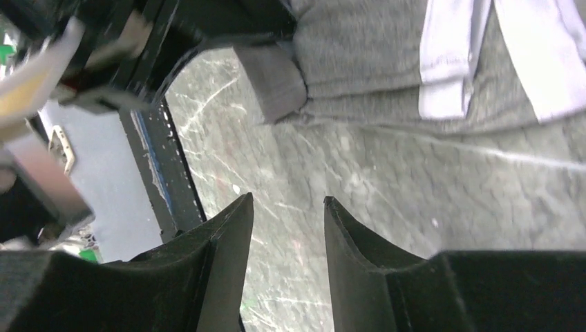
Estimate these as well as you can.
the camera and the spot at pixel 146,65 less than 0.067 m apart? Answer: No.
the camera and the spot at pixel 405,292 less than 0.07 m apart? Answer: Yes.
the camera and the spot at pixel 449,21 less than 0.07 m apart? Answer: No.
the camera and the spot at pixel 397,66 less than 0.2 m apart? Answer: Yes.
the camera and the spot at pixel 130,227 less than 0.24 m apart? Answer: No.
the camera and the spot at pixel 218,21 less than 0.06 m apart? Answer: No.
